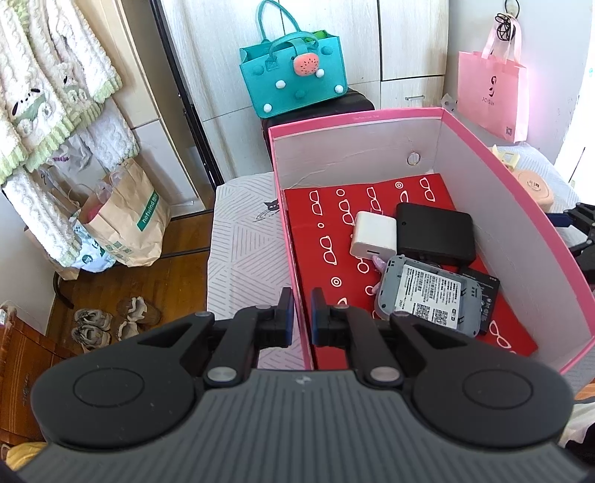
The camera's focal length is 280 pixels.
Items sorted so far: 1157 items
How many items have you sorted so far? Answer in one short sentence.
I have sorted 1157 items so far.
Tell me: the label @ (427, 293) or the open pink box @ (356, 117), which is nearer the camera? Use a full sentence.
Checking the label @ (427, 293) against the open pink box @ (356, 117), the one with less depth is the label.
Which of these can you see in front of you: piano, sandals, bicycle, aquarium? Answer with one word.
Sandals
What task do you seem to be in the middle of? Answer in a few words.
Moving electronics in or out of a box
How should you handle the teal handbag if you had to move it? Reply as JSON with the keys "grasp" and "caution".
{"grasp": "close the jaws around the top handles", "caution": "lift slowly so that nothing spills from the open top"}
